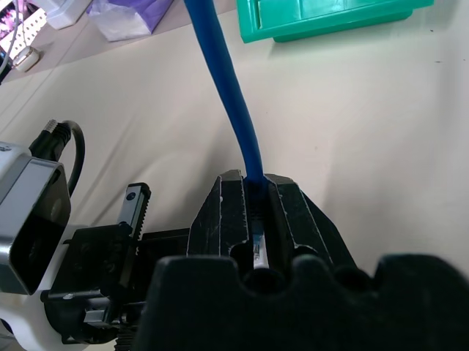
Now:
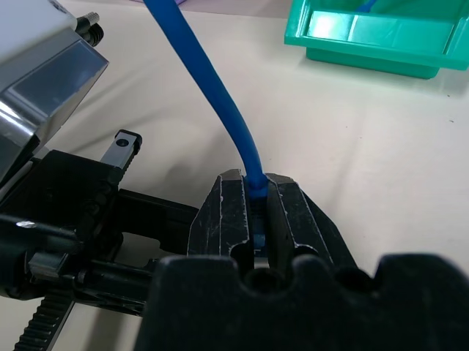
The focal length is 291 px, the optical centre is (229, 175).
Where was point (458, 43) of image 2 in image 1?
out of view
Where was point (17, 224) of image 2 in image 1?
[64, 297]
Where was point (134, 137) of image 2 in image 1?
[139, 187]
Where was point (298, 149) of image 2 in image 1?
[283, 147]
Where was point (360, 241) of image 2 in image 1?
[352, 223]
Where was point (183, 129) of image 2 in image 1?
[184, 159]
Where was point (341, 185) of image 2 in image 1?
[328, 171]
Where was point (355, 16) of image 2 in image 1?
out of view
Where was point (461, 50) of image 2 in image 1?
out of view
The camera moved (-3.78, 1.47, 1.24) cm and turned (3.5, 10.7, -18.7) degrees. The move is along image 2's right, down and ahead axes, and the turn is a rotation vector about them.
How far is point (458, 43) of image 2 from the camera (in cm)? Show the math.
In image 1: out of view, so can't triangulate
Depth ~ 15.9 cm
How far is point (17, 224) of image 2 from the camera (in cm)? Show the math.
In image 1: (64, 297)
Lens distortion: small
Without the rotation = (64, 297) rotated by (-3.5, -10.7, 18.7) degrees = (-64, 258)
Parallax in x = -64 - 17 = -81 px
Pixels from centre = -64 - 229 = -293 px
Depth = (focal length * move right - pixels from centre * move ahead) / parallax = (291 * (-3.78) - (-293) * 1.24) / (-81) = (-1099.98 - (-363.32)) / (-81) = -736.66 / (-81) = 9.1 cm
